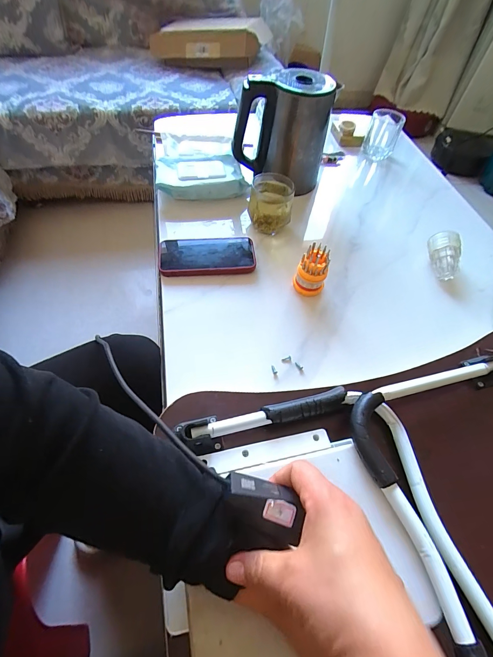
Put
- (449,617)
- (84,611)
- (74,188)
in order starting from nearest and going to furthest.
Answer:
(449,617), (84,611), (74,188)

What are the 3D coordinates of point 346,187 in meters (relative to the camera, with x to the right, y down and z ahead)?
(0.271, -0.384, 0.840)

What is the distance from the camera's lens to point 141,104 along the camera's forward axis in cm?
107.0

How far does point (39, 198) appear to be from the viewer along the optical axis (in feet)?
4.074

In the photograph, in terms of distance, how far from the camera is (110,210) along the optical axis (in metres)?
1.336

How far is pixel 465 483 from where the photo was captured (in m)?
0.361

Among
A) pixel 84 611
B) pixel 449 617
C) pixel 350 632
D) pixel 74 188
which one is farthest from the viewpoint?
pixel 74 188

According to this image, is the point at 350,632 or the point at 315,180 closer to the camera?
the point at 350,632

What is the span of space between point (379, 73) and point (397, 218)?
2051mm

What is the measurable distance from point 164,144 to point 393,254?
57.5 centimetres

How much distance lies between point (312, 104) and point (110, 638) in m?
1.067

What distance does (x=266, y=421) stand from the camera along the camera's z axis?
0.360 meters

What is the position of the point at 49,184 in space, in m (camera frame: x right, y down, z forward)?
(-0.758, -0.554, 1.191)

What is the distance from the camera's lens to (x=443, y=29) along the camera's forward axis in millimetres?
1678

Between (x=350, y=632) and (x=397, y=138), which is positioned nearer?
(x=350, y=632)

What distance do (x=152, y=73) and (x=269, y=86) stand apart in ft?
3.293

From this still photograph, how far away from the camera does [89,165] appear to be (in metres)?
1.163

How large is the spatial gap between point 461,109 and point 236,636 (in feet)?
8.660

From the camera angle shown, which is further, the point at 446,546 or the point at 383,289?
the point at 383,289

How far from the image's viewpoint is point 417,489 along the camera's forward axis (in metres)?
0.337

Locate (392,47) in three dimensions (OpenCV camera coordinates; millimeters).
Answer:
(886, -1701, 1868)

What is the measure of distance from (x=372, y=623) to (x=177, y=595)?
0.656 feet

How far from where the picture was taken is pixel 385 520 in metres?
0.308
